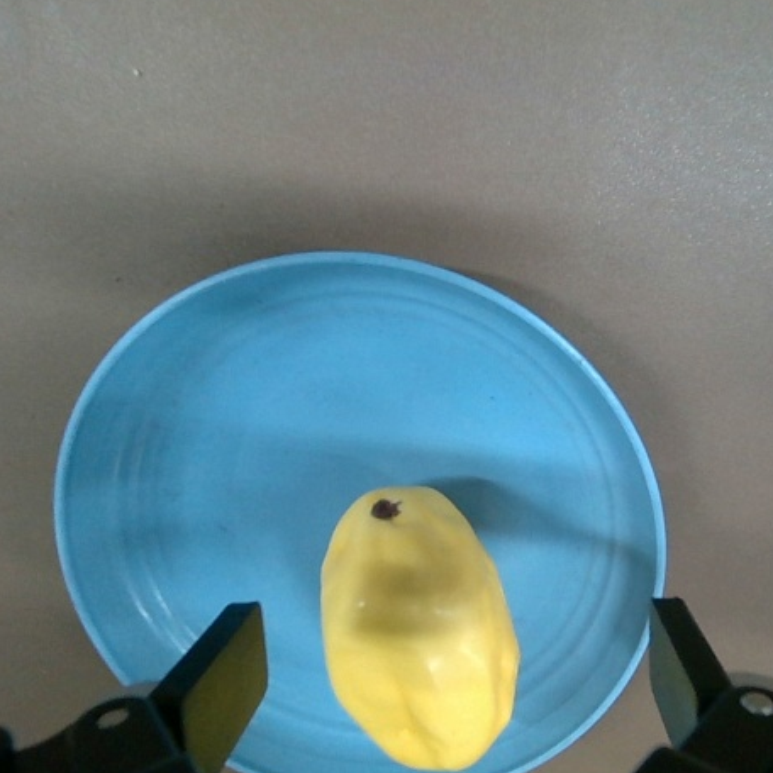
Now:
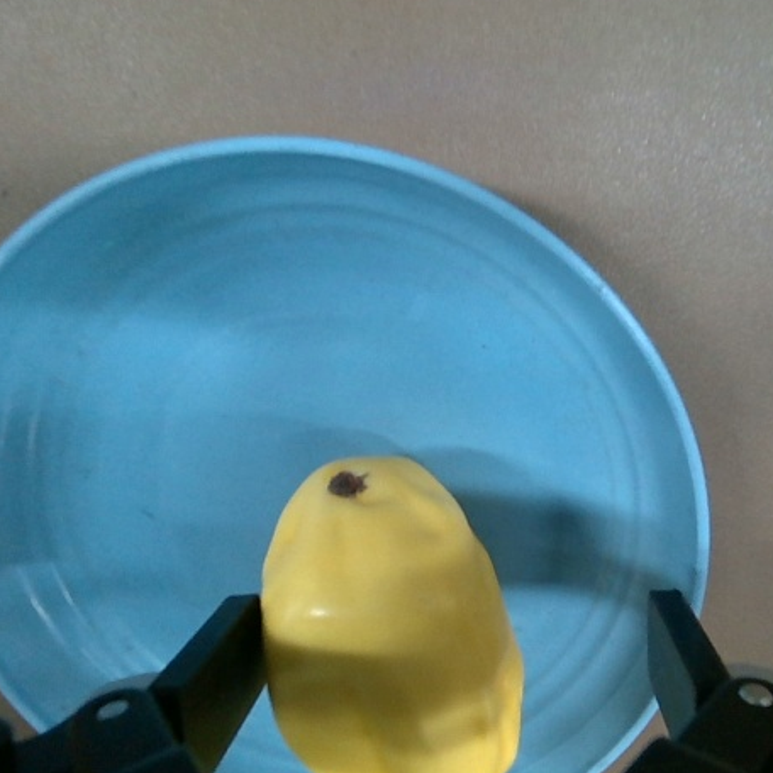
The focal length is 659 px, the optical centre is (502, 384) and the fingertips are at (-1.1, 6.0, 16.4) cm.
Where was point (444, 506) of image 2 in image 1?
[459, 526]
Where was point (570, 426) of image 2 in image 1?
[558, 457]
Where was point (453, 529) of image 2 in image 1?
[465, 544]
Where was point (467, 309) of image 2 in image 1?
[478, 369]
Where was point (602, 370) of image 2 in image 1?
[585, 418]
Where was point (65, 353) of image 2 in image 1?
[163, 405]
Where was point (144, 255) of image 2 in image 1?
[229, 329]
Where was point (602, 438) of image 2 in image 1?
[584, 468]
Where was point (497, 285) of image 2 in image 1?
[502, 352]
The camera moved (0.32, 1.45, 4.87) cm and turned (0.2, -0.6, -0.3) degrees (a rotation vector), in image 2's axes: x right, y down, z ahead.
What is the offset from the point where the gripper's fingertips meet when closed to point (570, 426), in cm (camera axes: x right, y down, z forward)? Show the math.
Same point in image 1: (558, 457)
Lens distortion: small
Corrected for the turn = (558, 457) rotated by (-0.2, 0.6, 0.3) degrees = (565, 460)
Parallax in y = 460 - 426 = 34 px
Pixels from centre = 460 - 384 = 76 px
Depth = (focal length · move down - pixels from centre · move ahead) / parallax = (659 · 1.45 - 76 · 4.87) / 34 = (955.55 - 370.12) / 34 = 585.43 / 34 = 17.2 cm
Right of the camera = (x - centre x) · depth / focal length = (570 - 502) · 17.2 / 659 = 1.8 cm
Down from the camera = (y - centre y) · depth / focal length = (426 - 384) · 17.2 / 659 = 1.1 cm
Offset = (right, down, depth) - fingertips = (1.8, 1.1, 17.2) - (-1.1, 6.0, 16.4) = (2.9, -4.9, 0.8) cm
Between the fingers? no
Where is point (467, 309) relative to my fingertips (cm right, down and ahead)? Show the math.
Same point in image 1: (478, 369)
Lens distortion: small
Corrected for the turn = (478, 369) rotated by (-0.2, 0.6, 0.3) degrees = (485, 371)
Parallax in y = 371 - 309 = 62 px
Pixels from centre = 371 - 384 = -13 px
Depth = (focal length · move down - pixels from centre · move ahead) / parallax = (659 · 1.45 - (-13) · 4.87) / 62 = (955.55 - (-63.31)) / 62 = 1018.86 / 62 = 16.4 cm
Right of the camera = (x - centre x) · depth / focal length = (467 - 502) · 16.4 / 659 = -0.9 cm
Down from the camera = (y - centre y) · depth / focal length = (309 - 384) · 16.4 / 659 = -1.9 cm
Offset = (right, down, depth) - fingertips = (-0.9, -1.9, 16.4) - (-1.1, 6.0, 16.4) = (0.2, -7.9, 0.0) cm
Between the fingers? no
